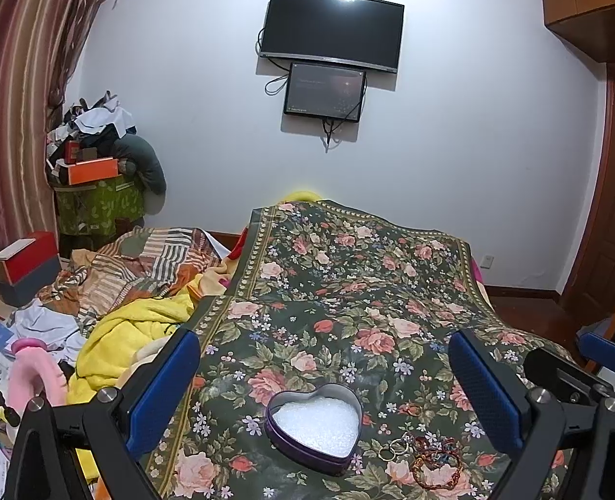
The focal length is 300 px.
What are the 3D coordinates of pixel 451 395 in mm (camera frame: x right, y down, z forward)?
(190, 196, 332)

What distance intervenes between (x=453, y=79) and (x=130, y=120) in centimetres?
183.1

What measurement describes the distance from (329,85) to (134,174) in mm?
1173

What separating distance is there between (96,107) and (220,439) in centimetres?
174.1

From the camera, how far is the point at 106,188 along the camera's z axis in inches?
48.59

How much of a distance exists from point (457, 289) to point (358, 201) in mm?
927

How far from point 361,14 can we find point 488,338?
159.1cm

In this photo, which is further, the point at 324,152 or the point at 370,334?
the point at 324,152

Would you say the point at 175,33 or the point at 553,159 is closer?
the point at 175,33

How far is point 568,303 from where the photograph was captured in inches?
62.05

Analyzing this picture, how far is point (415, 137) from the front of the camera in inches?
58.63

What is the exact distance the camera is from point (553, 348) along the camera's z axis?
0.377 metres

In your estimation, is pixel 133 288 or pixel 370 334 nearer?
pixel 370 334

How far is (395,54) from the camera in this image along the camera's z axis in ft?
4.169

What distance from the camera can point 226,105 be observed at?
57.63 inches

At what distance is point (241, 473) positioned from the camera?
0.702 feet

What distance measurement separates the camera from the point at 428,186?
1590 millimetres

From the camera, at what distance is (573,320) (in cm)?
147.7

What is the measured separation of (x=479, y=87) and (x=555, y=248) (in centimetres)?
133.9

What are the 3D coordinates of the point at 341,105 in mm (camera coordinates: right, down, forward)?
(166, -731, 1383)

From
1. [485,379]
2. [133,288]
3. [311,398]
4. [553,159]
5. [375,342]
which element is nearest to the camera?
[485,379]

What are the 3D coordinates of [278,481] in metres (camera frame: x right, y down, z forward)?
(-0.030, 0.209, 0.209)

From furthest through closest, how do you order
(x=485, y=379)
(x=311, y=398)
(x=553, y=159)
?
(x=553, y=159), (x=311, y=398), (x=485, y=379)
